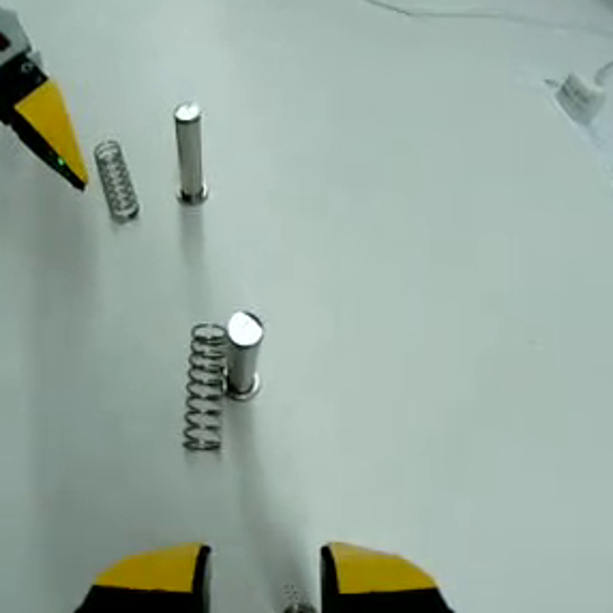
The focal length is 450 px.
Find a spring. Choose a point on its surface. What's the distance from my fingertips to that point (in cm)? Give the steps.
Where the fingertips would meet: pixel (280, 541), depth ~ 12.5 cm
Spring: pixel (208, 339), depth ~ 19.8 cm
Ahead = object depth - fingertip depth = 19.8 - 12.5 = 7.3 cm
Right of the fingertips ~ -3.0 cm
Down from the fingertips ~ -6.0 cm
Distance = sqrt(ahead**2 + right**2 + down**2) = sqrt(7.3**2 + (-3.0)**2 + (-6.0)**2) = 9.9 cm
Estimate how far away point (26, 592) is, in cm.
14.8
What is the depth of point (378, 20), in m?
0.34
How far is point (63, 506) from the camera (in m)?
0.17
